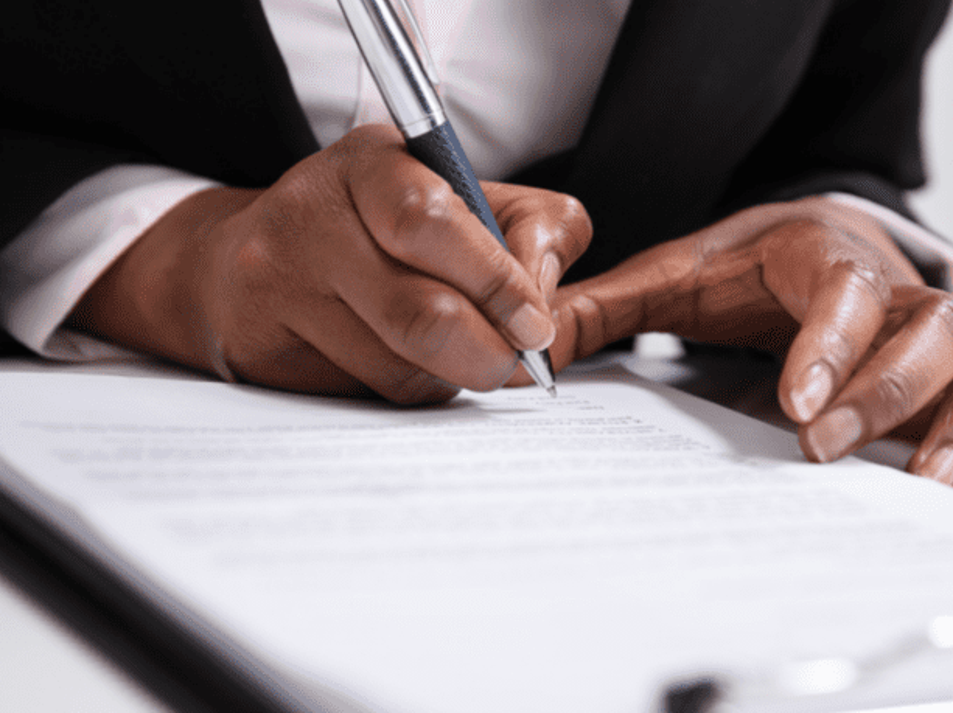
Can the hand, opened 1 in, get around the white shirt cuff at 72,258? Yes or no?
No.
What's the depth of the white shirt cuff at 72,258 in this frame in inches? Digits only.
15.8
